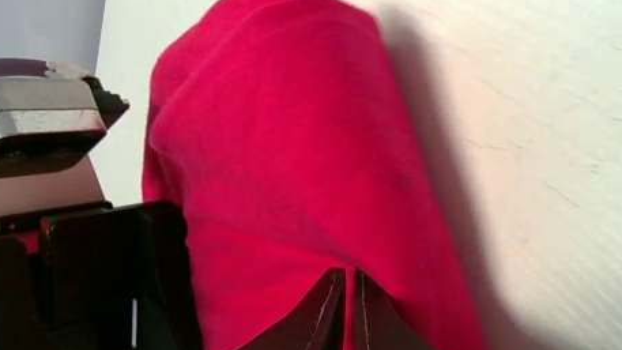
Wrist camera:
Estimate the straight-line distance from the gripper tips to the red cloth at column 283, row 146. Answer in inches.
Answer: About 1.7 inches
